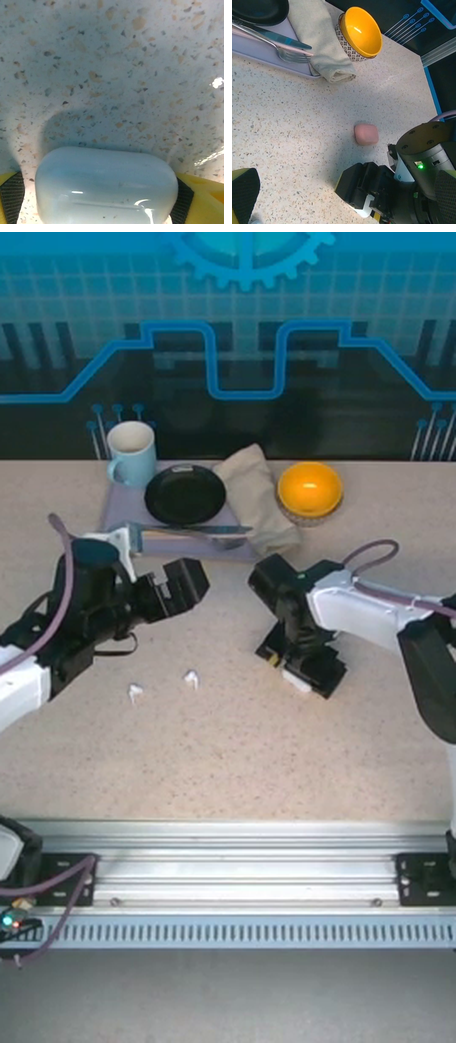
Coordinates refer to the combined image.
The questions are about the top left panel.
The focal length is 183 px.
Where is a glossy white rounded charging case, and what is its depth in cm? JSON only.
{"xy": [105, 184], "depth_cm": 7.0}
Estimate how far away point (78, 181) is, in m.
0.071
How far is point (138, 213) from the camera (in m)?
0.075
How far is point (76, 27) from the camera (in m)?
0.064
